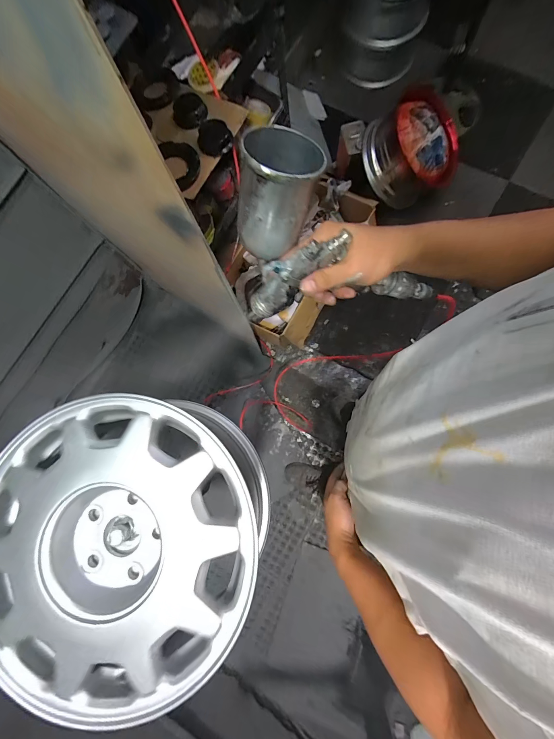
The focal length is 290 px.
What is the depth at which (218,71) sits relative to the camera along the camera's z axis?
824 millimetres

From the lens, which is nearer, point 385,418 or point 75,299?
point 385,418

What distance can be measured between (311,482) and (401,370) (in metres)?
0.998

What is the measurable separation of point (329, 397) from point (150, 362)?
0.926 m

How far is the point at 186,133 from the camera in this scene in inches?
30.47

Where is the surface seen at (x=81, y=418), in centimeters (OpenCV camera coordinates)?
(-30.2, 7.5, 45.2)

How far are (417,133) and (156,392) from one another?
1.659m

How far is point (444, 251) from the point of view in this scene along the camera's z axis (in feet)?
1.089

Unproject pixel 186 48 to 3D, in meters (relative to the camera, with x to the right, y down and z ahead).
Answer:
(-0.286, -1.015, 0.927)

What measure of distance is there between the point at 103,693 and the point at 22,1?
774 millimetres

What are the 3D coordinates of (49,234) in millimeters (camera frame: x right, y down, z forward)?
(-816, -483, 1052)

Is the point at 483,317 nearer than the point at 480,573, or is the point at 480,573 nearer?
the point at 480,573

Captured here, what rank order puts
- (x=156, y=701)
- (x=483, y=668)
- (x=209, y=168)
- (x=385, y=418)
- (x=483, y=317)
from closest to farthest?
(x=483, y=668) < (x=483, y=317) < (x=385, y=418) < (x=156, y=701) < (x=209, y=168)

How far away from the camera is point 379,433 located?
0.348m

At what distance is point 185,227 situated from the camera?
0.509 metres

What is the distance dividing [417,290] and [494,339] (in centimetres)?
20.9

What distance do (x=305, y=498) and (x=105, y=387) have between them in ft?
3.699

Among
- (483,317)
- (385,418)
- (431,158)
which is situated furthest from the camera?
(431,158)

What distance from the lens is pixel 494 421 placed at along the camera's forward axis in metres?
0.219

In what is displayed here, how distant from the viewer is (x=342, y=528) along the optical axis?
19.11 inches

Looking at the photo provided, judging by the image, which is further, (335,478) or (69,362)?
(69,362)

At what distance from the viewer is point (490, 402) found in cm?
22.9

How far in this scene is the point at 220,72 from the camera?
2.709 ft
